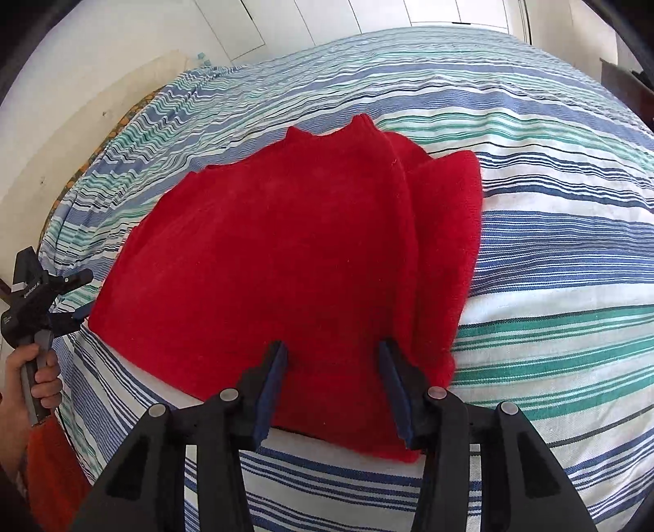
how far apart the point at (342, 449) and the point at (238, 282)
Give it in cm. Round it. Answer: approx 11 cm
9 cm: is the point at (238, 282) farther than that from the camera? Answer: yes
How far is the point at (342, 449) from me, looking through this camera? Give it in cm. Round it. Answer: Depth: 9 cm.
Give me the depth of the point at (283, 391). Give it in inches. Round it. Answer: The point at (283, 391) sits about 4 in away.
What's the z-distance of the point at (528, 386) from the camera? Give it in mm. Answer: Estimated at 75 mm.
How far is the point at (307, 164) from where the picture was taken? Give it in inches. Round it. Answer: I'd say 7 in.
